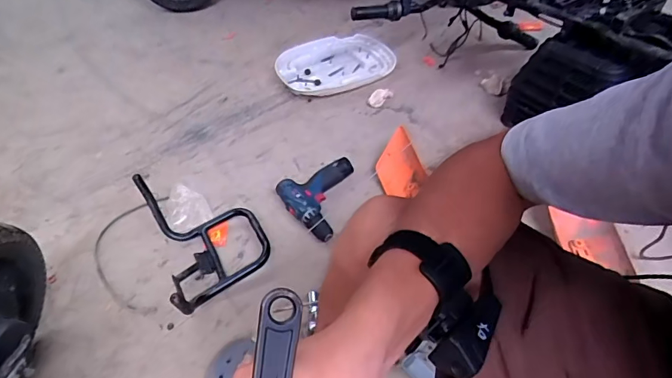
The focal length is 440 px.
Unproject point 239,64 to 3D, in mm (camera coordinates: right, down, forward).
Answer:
(-343, -438, 1536)

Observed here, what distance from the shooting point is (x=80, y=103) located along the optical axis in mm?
1453

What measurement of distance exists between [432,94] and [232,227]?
0.704 metres

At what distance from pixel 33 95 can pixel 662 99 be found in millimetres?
1758

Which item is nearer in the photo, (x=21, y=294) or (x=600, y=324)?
(x=600, y=324)

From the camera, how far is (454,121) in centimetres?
127.1

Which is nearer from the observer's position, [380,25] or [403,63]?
[403,63]

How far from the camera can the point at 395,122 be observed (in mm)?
1300

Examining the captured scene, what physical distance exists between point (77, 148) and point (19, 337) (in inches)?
27.14

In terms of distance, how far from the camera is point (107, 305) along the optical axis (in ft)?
2.822

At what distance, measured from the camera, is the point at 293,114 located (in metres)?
1.287

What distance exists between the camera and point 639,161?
0.280 m

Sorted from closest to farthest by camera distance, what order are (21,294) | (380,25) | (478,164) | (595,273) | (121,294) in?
(478,164)
(595,273)
(21,294)
(121,294)
(380,25)

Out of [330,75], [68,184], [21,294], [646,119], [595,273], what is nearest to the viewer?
[646,119]

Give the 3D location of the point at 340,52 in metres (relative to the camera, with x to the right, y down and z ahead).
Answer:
(0.012, -0.480, 1.561)

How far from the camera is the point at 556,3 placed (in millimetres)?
1094

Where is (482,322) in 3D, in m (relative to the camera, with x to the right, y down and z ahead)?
(0.107, 0.098, 0.334)

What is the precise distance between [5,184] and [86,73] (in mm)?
548

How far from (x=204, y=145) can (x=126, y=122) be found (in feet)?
0.909

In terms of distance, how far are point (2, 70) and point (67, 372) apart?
123.2 cm

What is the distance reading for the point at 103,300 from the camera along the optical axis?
0.872 m

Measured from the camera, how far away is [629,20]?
0.974 m

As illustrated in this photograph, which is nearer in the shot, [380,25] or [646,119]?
[646,119]
